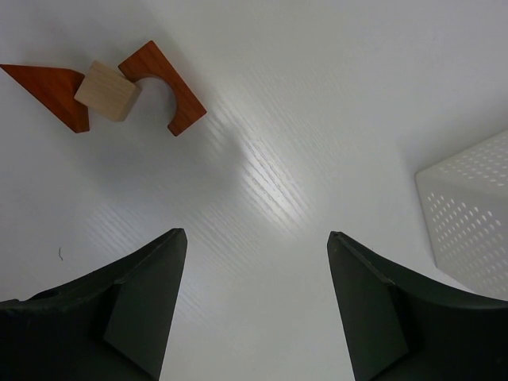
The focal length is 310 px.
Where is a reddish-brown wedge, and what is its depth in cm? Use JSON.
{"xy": [51, 91], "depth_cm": 20.2}
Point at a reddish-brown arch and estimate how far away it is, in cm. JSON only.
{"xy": [176, 82], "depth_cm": 21.6}
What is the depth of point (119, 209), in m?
0.255
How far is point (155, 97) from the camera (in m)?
0.240
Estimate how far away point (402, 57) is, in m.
0.272
